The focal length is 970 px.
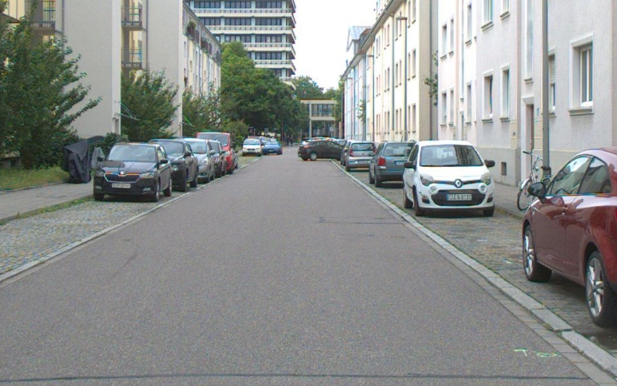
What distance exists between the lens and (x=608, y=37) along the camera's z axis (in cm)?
2003

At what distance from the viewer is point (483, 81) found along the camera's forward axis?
33.9 m

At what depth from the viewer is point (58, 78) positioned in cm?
3593

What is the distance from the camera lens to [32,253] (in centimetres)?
1374

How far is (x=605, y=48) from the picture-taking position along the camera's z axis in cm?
2021

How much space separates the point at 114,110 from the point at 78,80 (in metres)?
2.08

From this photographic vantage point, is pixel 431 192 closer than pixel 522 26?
Yes

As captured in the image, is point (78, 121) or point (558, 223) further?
point (78, 121)

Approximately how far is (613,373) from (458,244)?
7805mm

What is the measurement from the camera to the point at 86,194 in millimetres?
26479

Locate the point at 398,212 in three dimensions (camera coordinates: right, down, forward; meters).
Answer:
(1.93, 0.39, 20.95)

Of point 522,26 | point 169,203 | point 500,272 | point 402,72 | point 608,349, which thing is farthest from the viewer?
point 402,72

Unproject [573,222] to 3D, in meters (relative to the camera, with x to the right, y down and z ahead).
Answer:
(2.43, 0.26, 8.91)

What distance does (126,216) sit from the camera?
2034 centimetres

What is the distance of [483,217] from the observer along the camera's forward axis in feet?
63.2

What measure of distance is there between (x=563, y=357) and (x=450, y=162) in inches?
529

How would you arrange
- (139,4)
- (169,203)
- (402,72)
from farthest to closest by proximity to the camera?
(139,4)
(402,72)
(169,203)

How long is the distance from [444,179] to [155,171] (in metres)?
8.94

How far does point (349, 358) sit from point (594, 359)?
66.8 inches

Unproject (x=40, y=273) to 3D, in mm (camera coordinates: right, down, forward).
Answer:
(-3167, 906, 11627)

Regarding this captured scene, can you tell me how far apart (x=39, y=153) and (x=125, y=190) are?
39.7 ft

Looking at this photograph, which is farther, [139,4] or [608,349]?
[139,4]

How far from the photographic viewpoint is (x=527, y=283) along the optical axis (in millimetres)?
10275
